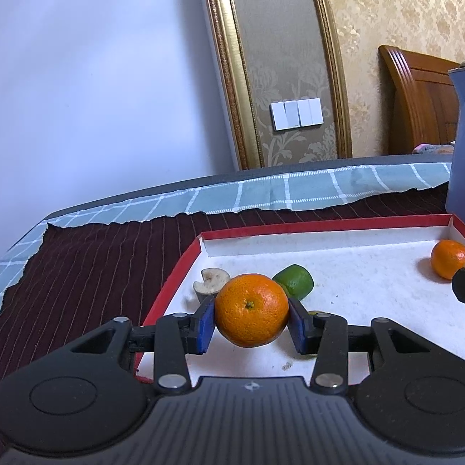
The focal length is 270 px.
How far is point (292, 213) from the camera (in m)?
0.39
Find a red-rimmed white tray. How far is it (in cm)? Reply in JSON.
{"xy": [370, 267], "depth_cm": 26.0}
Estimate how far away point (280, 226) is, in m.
0.30
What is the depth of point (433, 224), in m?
0.27
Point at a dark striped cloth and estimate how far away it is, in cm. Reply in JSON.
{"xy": [88, 275], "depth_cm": 33.9}
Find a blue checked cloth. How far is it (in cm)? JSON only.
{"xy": [324, 187], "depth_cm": 46.4}
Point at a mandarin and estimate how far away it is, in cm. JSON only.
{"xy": [250, 306], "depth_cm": 12.9}
